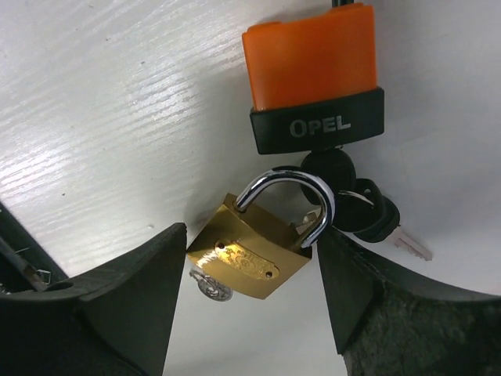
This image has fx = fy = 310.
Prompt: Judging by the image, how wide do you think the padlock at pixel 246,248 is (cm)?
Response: approx. 4.5cm

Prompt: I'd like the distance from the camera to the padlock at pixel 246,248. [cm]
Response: approx. 13.3cm

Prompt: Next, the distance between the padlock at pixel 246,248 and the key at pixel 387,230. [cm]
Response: approx. 6.6cm

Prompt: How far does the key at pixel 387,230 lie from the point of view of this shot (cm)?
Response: approx. 14.1cm

